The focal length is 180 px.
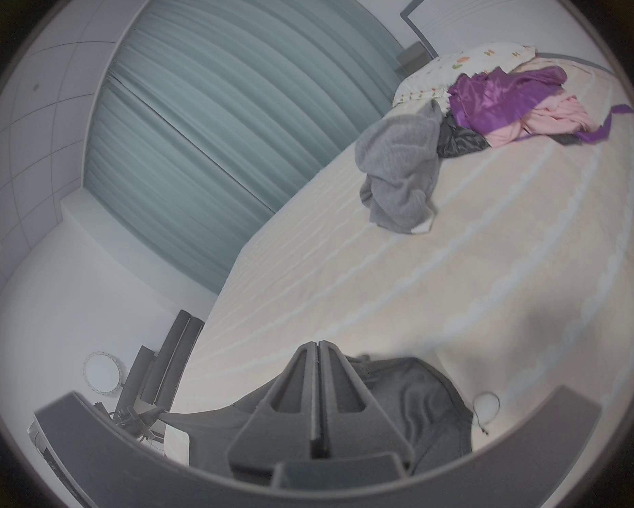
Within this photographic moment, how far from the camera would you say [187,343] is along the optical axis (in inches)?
65.27

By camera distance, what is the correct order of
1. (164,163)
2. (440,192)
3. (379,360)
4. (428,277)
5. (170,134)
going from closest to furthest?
(379,360) → (428,277) → (440,192) → (170,134) → (164,163)

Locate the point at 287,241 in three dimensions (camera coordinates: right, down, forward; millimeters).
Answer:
(-105, -45, 630)

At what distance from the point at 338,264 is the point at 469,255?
214 millimetres

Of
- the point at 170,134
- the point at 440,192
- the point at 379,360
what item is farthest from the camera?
the point at 170,134

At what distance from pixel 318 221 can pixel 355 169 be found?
0.814 feet

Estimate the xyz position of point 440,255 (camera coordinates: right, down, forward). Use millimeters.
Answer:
(150, 2, 188)

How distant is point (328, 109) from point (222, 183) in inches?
41.87

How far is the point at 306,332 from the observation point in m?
0.28

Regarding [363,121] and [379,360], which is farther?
[363,121]

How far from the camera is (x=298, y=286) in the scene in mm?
387

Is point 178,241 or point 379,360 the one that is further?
point 178,241

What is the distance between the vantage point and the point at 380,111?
106.8 centimetres

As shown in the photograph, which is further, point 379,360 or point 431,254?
point 431,254

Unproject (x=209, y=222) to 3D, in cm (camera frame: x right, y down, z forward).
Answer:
(-111.1, -32.1, 162.7)

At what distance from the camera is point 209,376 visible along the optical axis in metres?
0.43

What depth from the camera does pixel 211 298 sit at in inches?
89.27

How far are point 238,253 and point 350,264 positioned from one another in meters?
1.82

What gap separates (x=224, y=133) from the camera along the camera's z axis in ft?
3.67

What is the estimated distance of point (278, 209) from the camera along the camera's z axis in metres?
1.52

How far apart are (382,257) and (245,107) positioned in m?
1.46

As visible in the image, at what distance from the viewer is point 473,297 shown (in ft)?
0.44

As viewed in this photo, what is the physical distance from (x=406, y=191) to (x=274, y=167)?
1.34 m
